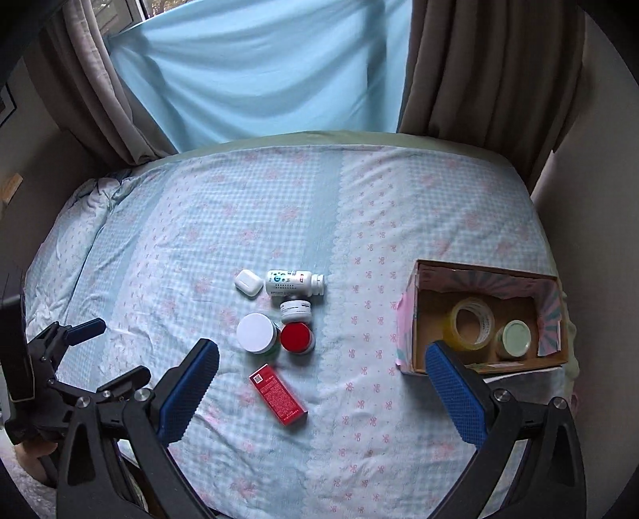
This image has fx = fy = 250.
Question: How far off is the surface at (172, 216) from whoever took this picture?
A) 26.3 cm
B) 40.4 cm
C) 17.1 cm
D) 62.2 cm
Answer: D)

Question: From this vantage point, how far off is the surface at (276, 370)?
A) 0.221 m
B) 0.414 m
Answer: B)

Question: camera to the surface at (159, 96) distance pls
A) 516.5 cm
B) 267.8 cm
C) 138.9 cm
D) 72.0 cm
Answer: D)

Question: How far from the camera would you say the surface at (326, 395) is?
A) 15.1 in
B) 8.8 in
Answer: A)

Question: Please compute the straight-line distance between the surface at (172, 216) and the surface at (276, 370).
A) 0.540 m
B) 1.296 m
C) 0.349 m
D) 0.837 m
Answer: A)

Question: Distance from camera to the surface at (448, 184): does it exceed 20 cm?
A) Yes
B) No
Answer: A)

